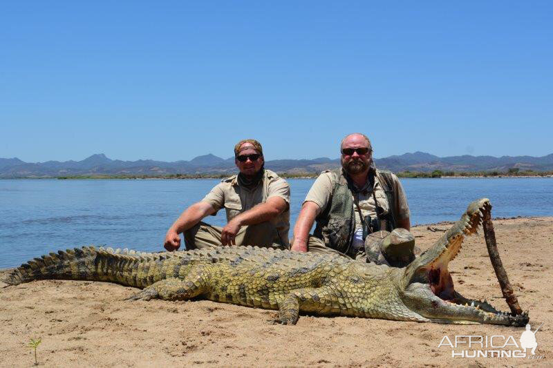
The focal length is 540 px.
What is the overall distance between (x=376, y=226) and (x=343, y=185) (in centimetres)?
60

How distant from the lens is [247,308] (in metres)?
5.22

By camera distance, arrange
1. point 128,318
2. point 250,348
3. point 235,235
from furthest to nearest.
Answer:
point 235,235 > point 128,318 > point 250,348

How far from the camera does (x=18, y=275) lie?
6.33m

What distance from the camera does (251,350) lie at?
3.95m

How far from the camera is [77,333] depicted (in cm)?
440

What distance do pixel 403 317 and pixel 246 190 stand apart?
2890 millimetres

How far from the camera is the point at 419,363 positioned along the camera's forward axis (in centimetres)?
362

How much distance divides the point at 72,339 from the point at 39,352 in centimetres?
35

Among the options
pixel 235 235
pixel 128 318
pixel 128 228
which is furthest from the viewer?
pixel 128 228

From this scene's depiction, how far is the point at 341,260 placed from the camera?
508 cm

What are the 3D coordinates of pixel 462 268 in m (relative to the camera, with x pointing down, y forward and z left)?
(1.16, 7.30, -2.53)

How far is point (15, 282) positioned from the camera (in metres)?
6.24

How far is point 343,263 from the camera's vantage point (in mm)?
5035

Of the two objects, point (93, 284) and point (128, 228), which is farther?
point (128, 228)

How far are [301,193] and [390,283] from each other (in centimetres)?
2904

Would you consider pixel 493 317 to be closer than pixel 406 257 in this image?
Yes

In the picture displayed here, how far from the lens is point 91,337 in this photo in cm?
427

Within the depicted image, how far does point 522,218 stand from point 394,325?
12.2m

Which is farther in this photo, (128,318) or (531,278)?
(531,278)

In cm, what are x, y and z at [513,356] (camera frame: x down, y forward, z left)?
(117, 365, -161)

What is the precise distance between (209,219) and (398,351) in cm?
1449

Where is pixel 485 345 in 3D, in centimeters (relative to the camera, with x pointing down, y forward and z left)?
(116, 386, -150)
